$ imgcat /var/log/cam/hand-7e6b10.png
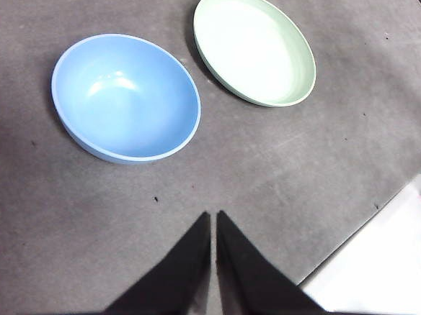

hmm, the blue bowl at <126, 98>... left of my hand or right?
left

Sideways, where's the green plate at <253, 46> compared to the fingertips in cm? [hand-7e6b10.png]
right 5.9

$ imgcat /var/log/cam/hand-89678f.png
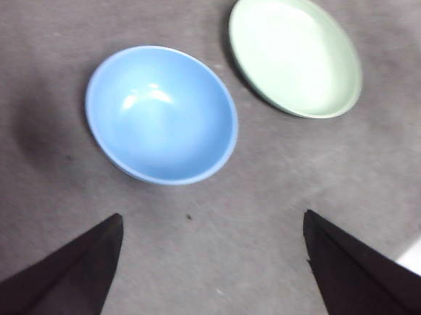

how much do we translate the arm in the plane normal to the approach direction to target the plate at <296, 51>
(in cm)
right 11.5; up 2.9

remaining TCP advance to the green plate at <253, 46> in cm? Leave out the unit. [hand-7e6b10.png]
41.0

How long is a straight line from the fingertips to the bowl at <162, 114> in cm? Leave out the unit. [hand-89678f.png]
23.2

